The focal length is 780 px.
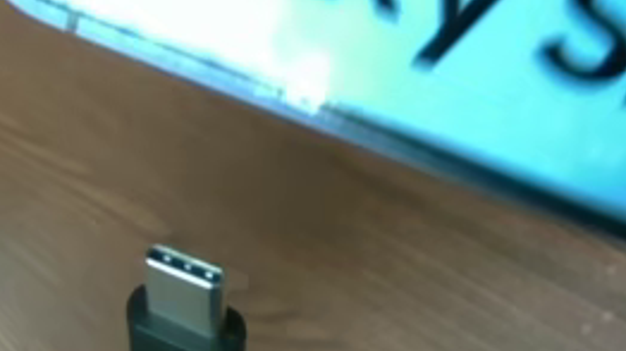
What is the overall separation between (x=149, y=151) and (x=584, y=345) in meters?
0.30

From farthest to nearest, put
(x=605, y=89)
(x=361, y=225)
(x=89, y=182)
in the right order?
(x=89, y=182) → (x=361, y=225) → (x=605, y=89)

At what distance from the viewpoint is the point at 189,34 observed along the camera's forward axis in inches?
2.33

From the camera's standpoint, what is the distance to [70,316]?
515 mm

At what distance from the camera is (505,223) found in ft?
1.37

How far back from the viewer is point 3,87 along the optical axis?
620mm

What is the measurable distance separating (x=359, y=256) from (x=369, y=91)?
39.2 cm

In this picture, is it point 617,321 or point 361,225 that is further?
point 361,225

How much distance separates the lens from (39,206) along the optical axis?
560 millimetres

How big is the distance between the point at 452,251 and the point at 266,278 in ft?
0.36

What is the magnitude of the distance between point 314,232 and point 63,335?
7.65 inches

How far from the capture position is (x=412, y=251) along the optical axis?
0.43 metres

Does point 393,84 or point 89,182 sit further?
point 89,182

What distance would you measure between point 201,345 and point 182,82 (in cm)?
47.5

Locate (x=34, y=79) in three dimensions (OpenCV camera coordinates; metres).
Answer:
(-0.226, -0.078, 0.606)

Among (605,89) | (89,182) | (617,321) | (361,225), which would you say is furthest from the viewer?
(89,182)

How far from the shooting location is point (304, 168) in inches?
18.80

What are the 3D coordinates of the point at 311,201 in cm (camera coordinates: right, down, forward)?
(-0.2, 1.6, 46.8)

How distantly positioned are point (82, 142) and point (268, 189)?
0.17 metres

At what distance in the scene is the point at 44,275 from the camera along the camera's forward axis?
21.18 inches

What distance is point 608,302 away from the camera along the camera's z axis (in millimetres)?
388

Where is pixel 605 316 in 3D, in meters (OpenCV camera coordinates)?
(0.136, 0.067, 0.386)
